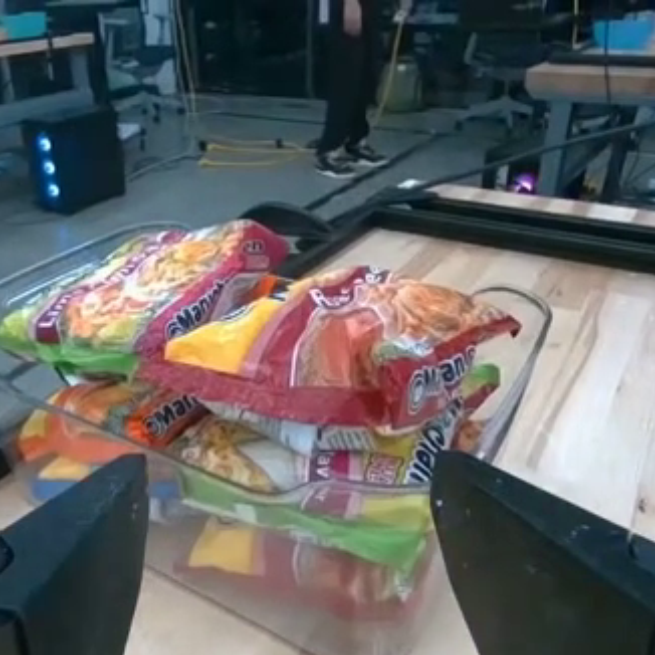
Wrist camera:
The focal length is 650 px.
I need to center on the orange seasoning pack seen at (346, 350). Shift left or right?

right

How far in the gripper's pointing direction does the orange seasoning pack seen at (346, 350) lie beyond the fingertips, in inches? Number only.

4.8

